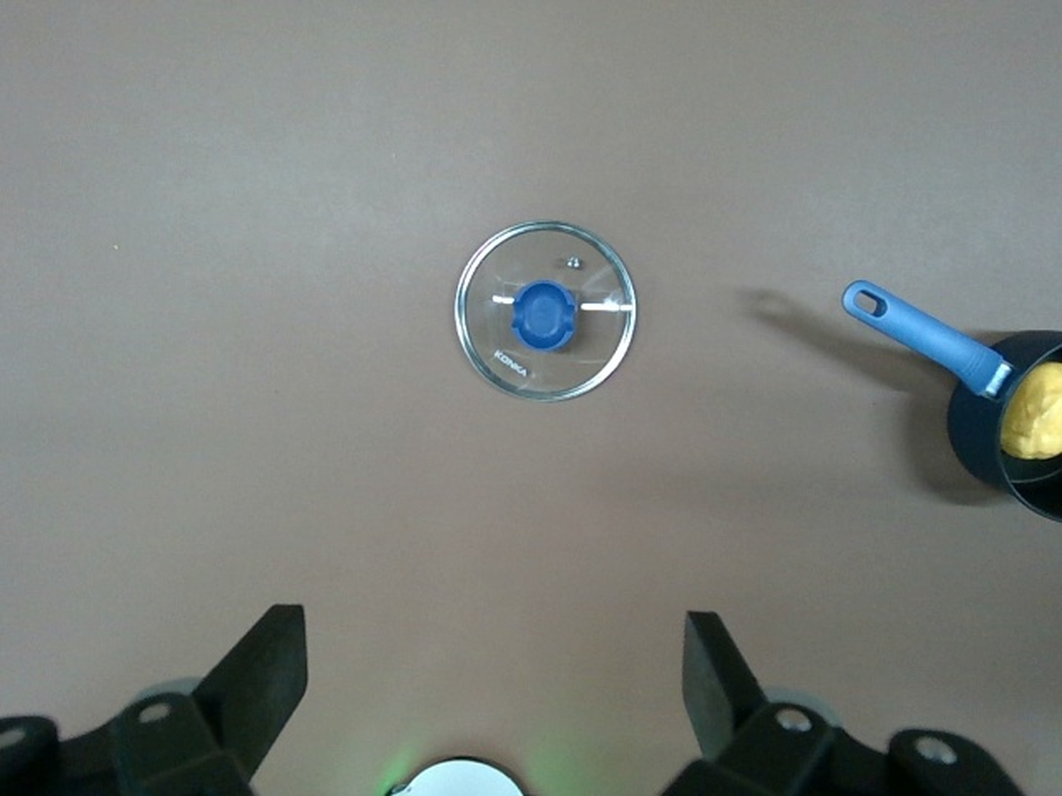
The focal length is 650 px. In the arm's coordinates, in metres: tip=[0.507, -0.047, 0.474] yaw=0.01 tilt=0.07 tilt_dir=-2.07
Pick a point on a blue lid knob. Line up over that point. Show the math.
Blue lid knob: pixel (543, 305)
Spot straight below the gripper: (541, 397)
Error right in the picture ≈ 0.005 m
Error up in the picture ≈ 0.089 m
Picture right, in the arm's axes = (cos(yaw), sin(yaw)) = (cos(0.01), sin(0.01)) = (1.000, 0.010)
Picture up, in the arm's axes = (-sin(yaw), cos(yaw)) = (-0.010, 1.000)
Move = error right · picture right + error up · picture up = 0.005 · (1.000, 0.010) + 0.089 · (-0.010, 1.000) = (0.004, 0.089) m
New position = tip + move = (0.507, -0.047) + (0.004, 0.089) = (0.511, 0.042) m
Length of the move = √(0.004² + 0.089²) = 0.089 m
Lined up already (within 0.02 m)? 0.089 ≥ 0.02, so no
